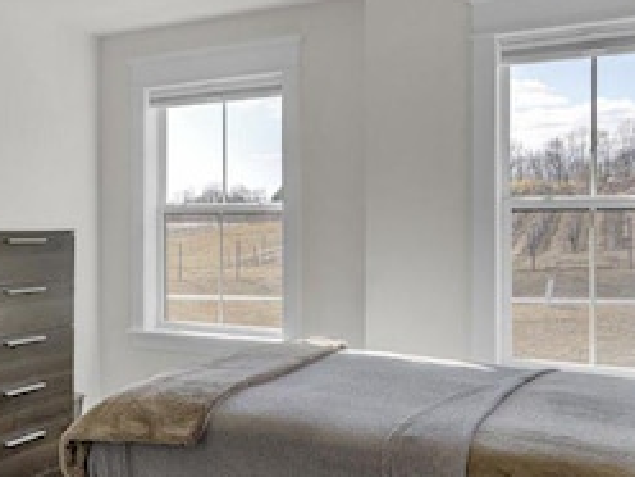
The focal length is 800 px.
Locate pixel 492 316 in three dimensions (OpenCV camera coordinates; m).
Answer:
(0.76, 0.35, 4.04)

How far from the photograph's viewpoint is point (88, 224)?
4979 millimetres

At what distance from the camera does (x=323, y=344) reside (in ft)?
11.1

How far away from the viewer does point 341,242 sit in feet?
15.0

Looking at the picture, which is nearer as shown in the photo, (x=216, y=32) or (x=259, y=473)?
(x=259, y=473)

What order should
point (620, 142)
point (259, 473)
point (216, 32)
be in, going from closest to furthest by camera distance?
point (259, 473)
point (620, 142)
point (216, 32)

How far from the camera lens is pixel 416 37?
411cm

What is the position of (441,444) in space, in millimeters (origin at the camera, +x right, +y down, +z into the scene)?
(276, 490, 2100)

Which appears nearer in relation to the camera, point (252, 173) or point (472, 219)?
point (472, 219)

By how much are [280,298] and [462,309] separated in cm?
112

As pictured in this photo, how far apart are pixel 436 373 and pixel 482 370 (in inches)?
7.8

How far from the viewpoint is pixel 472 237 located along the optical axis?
13.2 ft

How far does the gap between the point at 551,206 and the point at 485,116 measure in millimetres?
499

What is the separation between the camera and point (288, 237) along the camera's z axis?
4669 mm

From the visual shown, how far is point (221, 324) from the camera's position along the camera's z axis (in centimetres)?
496

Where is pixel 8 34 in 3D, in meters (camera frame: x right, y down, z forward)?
(-1.71, -1.14, 4.21)

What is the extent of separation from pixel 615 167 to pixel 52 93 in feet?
9.73

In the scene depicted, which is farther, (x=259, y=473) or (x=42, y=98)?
(x=42, y=98)

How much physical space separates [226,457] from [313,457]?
10.0 inches

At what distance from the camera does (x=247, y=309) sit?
4.88 meters

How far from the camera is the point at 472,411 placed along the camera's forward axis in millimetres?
2354

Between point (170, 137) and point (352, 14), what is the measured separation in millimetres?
1375

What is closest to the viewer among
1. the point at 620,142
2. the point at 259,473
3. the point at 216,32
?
the point at 259,473
